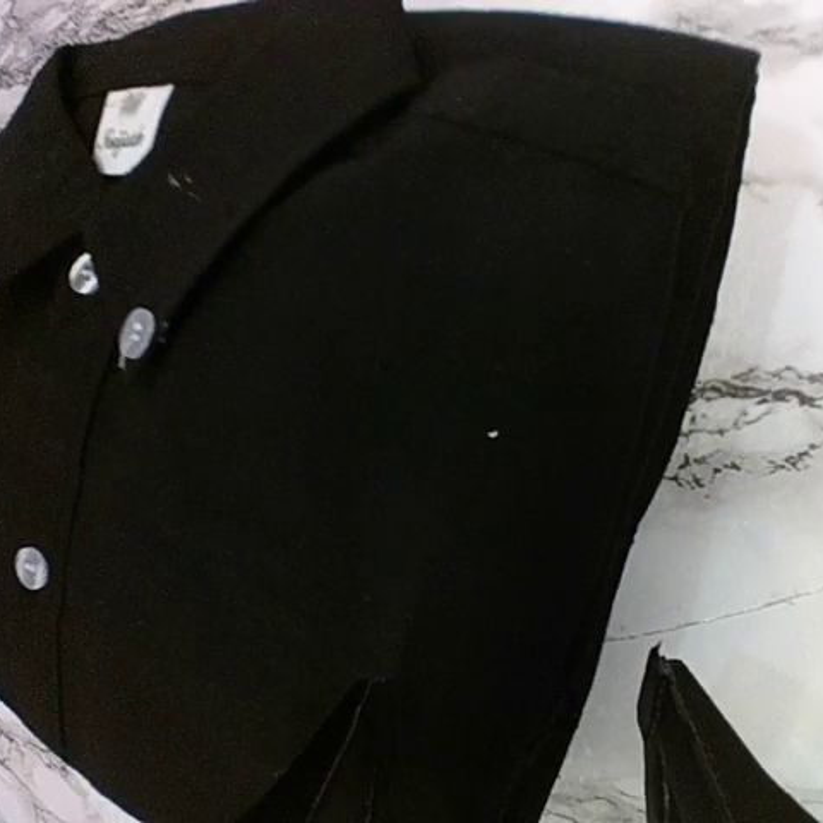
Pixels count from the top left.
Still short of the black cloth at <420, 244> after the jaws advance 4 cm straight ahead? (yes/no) yes
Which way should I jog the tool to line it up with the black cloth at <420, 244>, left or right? left
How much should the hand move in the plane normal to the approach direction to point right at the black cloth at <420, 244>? left by 1.6 cm / up by 6.6 cm
